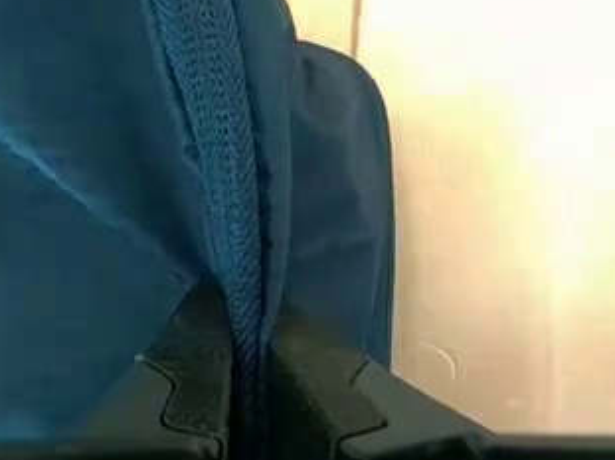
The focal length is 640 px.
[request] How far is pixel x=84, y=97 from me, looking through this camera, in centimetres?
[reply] Roughly 12.3 cm.
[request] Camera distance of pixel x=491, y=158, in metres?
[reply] Roughly 0.174 m.
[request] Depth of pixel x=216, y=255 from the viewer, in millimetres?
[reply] Roughly 100 mm.
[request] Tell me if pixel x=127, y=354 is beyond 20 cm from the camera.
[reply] No.
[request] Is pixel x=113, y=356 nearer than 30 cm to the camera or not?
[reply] Yes.
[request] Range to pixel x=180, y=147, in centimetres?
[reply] Roughly 11.4 cm.
